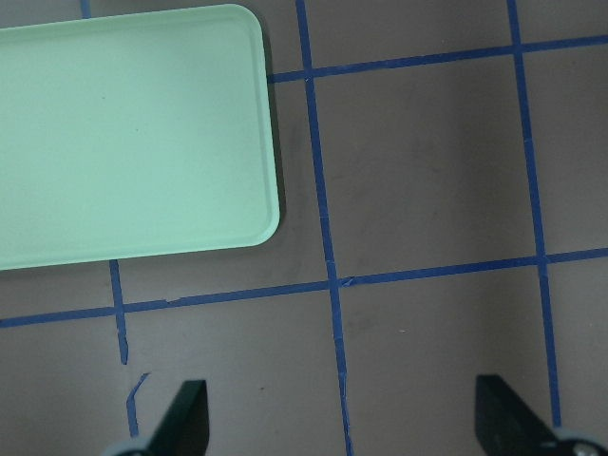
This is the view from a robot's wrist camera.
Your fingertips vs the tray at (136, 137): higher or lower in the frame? lower
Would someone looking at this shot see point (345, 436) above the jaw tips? no
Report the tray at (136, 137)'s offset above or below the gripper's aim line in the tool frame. 12.6 cm up
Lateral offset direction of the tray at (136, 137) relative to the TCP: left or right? left
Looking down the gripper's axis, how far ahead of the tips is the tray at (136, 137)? about 34.9 cm
